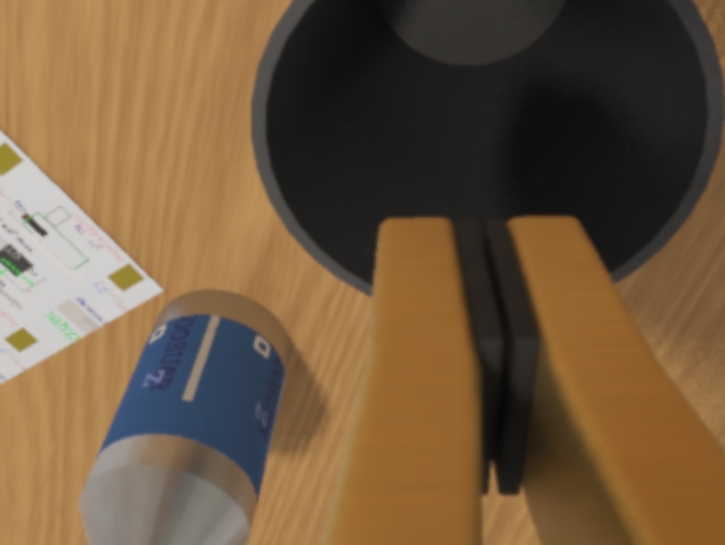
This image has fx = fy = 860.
Q1. How far are the cup seen at (486,77) and the bottle seen at (181,469) from each other? Reply in plain English.
A1. Roughly 15.1cm in a straight line.

Q2. The bottle seen at (181,469) is how far from the camera? Reply in plain English.
A2. The bottle seen at (181,469) sits about 26.5cm away.

Q3. Any idea how far point (387,402) is from point (60,417)? Reply in plain English.
A3. About 34.2cm apart.

